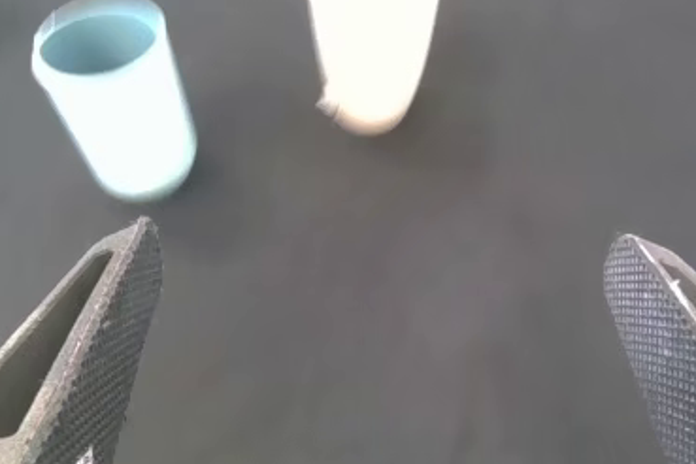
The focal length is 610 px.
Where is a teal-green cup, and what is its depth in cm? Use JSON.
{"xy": [119, 93], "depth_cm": 32.5}
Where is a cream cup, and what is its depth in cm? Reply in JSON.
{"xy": [374, 29], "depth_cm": 35.4}
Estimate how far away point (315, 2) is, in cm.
36.7
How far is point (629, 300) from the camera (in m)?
0.121
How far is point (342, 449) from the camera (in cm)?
31.5
